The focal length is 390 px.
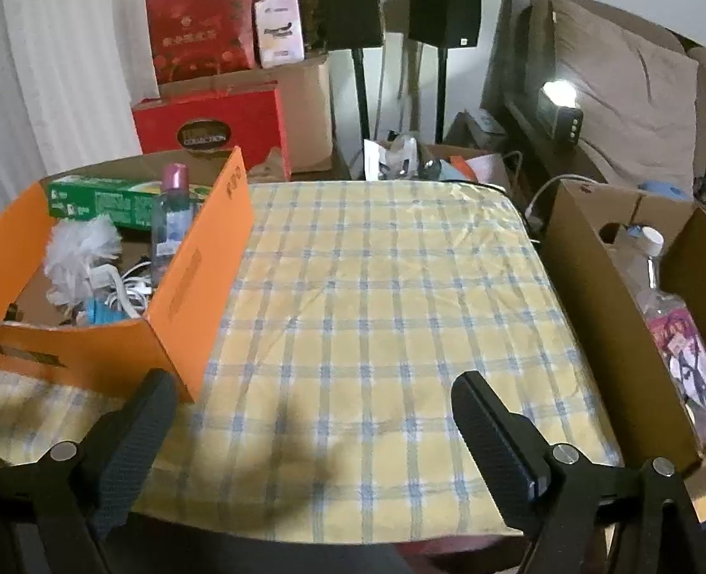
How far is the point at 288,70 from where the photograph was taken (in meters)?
0.706

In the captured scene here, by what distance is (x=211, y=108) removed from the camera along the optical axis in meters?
0.662

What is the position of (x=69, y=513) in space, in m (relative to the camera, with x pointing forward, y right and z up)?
(0.047, -0.049, -0.042)

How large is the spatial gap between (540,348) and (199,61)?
0.794 meters

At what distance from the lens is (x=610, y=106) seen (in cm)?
73.8

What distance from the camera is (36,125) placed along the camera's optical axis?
359 millimetres

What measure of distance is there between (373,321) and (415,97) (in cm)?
102.8

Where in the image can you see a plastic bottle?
[684, 355]

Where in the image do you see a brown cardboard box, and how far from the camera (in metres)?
[600, 301], 0.297 metres

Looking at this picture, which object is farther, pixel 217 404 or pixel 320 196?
pixel 320 196

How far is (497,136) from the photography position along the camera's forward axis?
0.914 metres

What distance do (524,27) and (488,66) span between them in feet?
0.626

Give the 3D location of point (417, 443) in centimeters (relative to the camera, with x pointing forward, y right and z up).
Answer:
(24.0, 4.4, -10.4)

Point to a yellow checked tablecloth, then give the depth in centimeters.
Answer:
[387,301], 33.7 centimeters

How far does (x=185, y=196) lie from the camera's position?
33.2 centimetres

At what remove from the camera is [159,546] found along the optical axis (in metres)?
0.187

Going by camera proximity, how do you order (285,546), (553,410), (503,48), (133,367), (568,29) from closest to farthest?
(285,546) < (133,367) < (553,410) < (568,29) < (503,48)

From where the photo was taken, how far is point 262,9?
2.132ft

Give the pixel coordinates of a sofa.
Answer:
(638, 100)

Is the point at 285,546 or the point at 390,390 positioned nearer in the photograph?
the point at 285,546

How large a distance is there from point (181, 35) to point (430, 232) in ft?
2.172
